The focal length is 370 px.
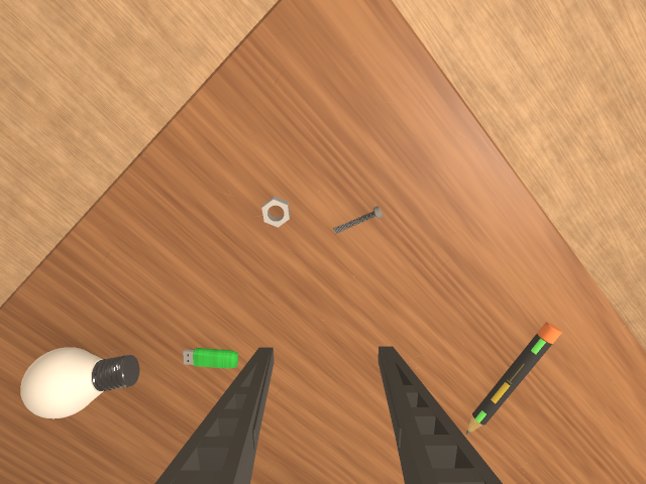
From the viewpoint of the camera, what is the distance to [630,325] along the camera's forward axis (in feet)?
4.754

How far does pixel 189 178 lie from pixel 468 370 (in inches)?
11.81

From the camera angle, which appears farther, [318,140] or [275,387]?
[275,387]

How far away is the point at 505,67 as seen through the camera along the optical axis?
43.39 inches

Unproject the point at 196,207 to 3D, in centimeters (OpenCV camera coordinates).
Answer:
(-9.7, -2.7, 28.8)

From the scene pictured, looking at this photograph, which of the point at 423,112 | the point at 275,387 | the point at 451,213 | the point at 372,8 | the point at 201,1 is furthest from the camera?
the point at 201,1

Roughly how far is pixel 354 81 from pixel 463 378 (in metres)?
0.283

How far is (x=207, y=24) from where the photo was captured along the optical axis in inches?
40.96

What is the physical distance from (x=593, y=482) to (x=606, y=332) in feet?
0.663

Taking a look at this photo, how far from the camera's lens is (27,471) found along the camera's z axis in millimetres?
383

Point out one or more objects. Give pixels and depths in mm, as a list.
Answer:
- marker [514, 375]: 341 mm
- bolt [359, 220]: 289 mm
- plug [211, 358]: 329 mm
- nut [273, 219]: 286 mm
- bulb [73, 380]: 291 mm

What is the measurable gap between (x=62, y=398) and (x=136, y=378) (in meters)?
0.052

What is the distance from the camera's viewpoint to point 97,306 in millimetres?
316

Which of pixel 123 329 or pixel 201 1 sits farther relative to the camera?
pixel 201 1

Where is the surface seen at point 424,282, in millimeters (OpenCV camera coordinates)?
(86, 35, 317)

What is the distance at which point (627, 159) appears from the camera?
1213 millimetres

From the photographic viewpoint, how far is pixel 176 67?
1077 millimetres

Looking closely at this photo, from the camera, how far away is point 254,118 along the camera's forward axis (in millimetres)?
265
